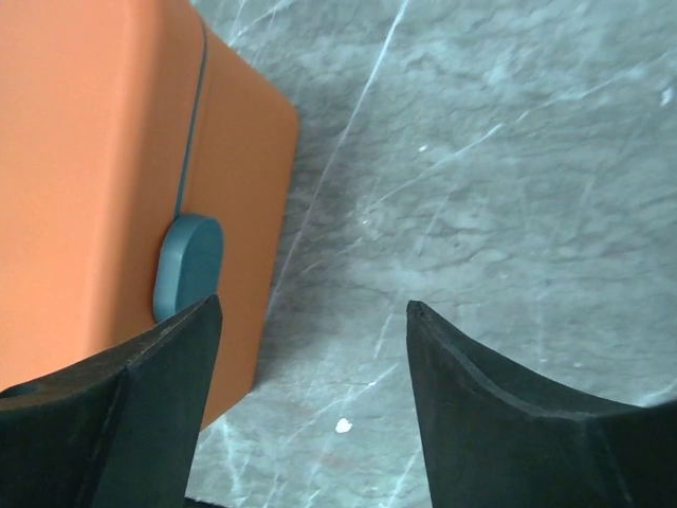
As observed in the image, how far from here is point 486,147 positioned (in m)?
0.270

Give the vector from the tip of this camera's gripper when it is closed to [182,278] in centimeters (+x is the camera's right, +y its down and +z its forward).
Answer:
(-5.0, -0.9, 2.3)

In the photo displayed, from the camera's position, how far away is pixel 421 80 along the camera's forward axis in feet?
0.913

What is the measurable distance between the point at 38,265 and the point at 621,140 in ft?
0.936

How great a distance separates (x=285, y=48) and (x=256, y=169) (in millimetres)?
106

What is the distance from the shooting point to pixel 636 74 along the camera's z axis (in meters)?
0.249

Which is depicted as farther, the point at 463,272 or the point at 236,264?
the point at 463,272

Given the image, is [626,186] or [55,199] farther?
[626,186]

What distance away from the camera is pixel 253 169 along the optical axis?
241 millimetres

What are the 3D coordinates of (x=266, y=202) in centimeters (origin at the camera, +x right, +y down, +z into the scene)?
(-4.2, -3.0, 26.7)

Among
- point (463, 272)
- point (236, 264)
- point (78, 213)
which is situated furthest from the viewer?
point (463, 272)

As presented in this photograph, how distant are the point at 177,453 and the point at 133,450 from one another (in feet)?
0.089

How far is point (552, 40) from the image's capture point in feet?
0.851

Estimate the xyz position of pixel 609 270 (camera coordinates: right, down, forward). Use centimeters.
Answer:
(15.0, 0.9, 25.5)

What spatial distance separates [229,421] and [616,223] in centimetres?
27.3

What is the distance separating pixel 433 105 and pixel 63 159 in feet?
0.664

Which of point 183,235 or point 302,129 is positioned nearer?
point 183,235

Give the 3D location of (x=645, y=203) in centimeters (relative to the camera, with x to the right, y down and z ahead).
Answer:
(16.6, -2.7, 25.0)

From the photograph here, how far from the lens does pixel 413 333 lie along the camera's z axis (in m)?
0.136

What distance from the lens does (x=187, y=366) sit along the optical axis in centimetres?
11.6

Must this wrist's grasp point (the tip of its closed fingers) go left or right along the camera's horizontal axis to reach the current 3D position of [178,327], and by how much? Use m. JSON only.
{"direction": "left", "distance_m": 0.031}

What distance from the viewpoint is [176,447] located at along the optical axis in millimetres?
108

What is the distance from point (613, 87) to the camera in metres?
0.252

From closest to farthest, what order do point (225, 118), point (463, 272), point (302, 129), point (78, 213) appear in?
point (78, 213)
point (225, 118)
point (463, 272)
point (302, 129)

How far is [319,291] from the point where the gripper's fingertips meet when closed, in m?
0.149

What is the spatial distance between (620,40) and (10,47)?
0.953 feet

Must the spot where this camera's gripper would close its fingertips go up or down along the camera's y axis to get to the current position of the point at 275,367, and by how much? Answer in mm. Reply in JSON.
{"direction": "down", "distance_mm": 58}
